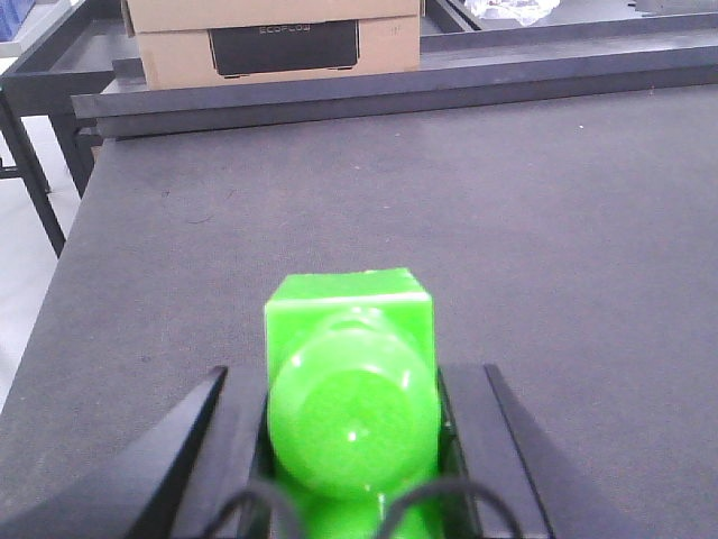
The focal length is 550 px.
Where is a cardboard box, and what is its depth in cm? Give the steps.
Position in the image: (195, 42)
Edges: (138, 44), (419, 44)
Size in the image = 419 - 138 = 281 px
Actual size ≈ 47.0 cm
Distance = focal length * actual size / size in the image = 550 * 47.0 / 281 = 92.0 cm
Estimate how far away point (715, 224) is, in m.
0.732
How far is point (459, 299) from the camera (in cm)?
63.5
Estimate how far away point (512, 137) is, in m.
0.936
